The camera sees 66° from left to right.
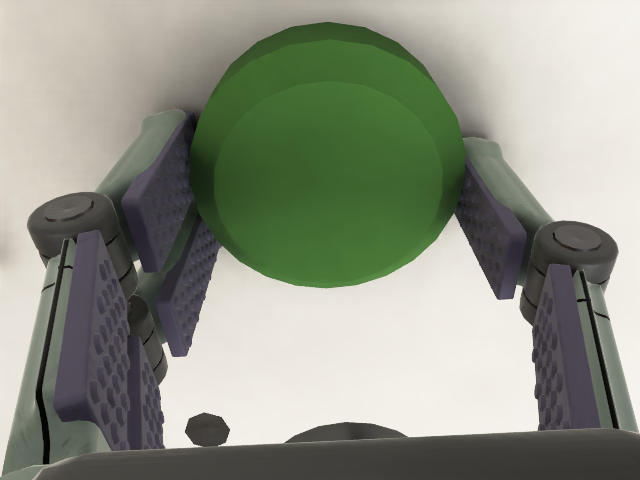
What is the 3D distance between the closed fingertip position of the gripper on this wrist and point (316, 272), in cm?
1.9

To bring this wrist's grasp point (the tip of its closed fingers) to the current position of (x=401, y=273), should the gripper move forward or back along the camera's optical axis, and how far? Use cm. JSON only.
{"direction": "forward", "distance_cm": 3.5}

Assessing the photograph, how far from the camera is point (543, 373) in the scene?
8.4 cm

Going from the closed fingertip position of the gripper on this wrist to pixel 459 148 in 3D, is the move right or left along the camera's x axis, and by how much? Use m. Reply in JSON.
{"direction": "right", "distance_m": 0.031}

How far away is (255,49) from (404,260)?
66mm

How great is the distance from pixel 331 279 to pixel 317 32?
0.207 ft

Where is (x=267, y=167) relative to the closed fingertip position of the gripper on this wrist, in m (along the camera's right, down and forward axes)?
(-0.015, -0.007, -0.015)

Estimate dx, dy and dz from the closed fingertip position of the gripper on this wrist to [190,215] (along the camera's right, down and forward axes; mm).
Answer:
(-38, 3, 5)

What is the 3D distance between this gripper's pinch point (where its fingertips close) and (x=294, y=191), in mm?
14

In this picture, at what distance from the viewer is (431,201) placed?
12.3 cm

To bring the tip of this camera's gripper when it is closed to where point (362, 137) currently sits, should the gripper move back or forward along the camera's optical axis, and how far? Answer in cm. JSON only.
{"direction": "back", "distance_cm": 1.9}

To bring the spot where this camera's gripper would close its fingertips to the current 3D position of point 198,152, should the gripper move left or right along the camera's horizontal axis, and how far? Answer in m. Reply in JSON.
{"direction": "left", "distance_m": 0.032}

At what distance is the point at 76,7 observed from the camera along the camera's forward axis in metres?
0.12

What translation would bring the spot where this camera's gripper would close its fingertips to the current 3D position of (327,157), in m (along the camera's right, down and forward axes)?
(-0.001, -0.009, -0.016)

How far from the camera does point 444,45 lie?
0.411 feet

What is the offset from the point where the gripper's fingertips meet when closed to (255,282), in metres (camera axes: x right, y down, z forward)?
(-0.024, 0.024, 0.036)

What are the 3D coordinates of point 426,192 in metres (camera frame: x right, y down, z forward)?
(0.026, -0.012, 0.122)

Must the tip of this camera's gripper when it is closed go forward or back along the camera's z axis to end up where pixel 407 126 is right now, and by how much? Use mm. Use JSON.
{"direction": "back", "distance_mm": 20}

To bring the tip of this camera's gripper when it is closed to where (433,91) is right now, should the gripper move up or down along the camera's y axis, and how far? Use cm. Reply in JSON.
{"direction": "up", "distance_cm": 2.4}

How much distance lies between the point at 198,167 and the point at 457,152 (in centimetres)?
6.3
